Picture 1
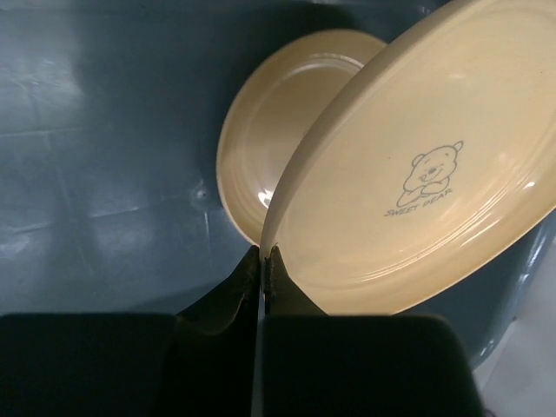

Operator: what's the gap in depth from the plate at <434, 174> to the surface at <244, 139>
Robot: 9.8cm
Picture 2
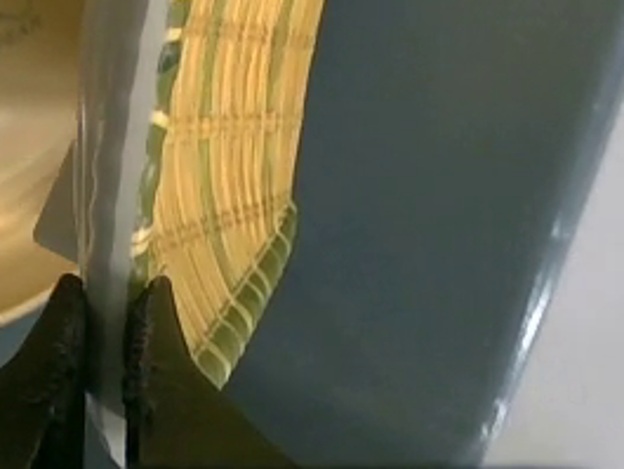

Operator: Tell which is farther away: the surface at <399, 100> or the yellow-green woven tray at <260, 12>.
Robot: the surface at <399, 100>
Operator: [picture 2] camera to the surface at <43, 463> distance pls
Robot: 7.6cm
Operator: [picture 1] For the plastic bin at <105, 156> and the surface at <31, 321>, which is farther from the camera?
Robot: the plastic bin at <105, 156>
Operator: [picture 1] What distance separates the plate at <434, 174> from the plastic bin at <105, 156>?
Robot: 21.5cm
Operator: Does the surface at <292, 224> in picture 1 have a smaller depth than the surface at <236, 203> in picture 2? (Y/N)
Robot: Y
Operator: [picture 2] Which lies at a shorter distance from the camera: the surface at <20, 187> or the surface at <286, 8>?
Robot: the surface at <286, 8>
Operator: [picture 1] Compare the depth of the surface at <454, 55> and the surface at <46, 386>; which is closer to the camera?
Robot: the surface at <46, 386>
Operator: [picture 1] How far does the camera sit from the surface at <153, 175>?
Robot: 26.3cm
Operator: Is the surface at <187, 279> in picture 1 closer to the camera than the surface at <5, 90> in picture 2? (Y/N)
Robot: N
